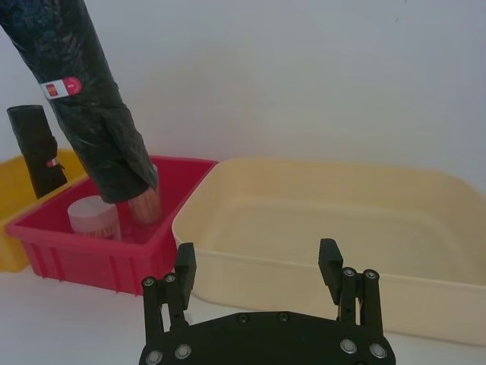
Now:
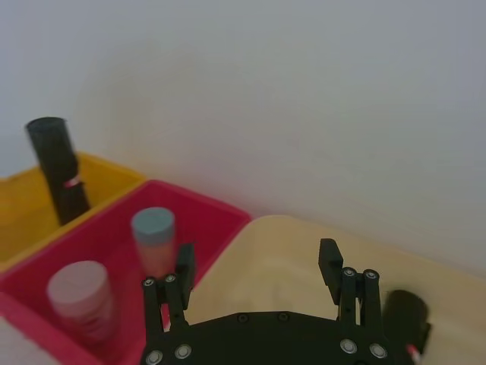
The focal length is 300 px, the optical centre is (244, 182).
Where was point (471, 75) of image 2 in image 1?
out of view
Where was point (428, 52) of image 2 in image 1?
out of view
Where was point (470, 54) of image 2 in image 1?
out of view
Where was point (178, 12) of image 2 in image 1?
out of view
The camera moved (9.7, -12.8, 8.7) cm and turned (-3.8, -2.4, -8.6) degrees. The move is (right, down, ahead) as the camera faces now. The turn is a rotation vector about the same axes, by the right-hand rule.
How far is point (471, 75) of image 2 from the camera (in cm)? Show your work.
Match in image 1: out of view, so can't triangulate
Estimated depth ≈ 29.2 cm
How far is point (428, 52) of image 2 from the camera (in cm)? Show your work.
Match in image 1: out of view, so can't triangulate
Estimated depth ≈ 29.8 cm
